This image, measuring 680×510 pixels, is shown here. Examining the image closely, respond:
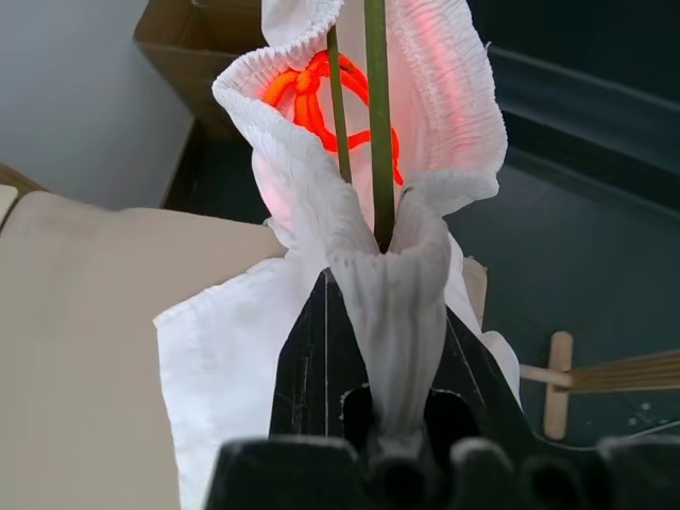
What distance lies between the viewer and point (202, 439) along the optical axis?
294 mm

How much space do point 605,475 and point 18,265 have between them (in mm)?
466

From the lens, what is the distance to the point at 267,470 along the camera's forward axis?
4.8 centimetres

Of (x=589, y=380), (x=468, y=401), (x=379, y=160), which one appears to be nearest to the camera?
(x=468, y=401)

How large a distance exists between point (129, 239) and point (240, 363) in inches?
6.33

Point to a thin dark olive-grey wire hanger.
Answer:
(376,118)

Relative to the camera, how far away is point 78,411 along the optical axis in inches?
12.67

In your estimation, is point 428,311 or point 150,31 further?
point 150,31

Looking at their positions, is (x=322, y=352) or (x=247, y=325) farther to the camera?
(x=247, y=325)

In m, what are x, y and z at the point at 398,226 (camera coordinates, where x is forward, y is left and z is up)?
(0.075, -0.012, 0.005)

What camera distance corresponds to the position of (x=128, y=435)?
30.8cm

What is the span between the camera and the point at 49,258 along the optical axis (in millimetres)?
380

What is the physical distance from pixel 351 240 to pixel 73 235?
400mm

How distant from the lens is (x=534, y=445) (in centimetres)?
6.0

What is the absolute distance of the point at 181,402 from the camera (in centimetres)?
30.6

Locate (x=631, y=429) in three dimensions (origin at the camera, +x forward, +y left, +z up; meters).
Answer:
(0.880, -0.632, -0.374)

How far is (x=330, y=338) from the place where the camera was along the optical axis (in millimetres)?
68
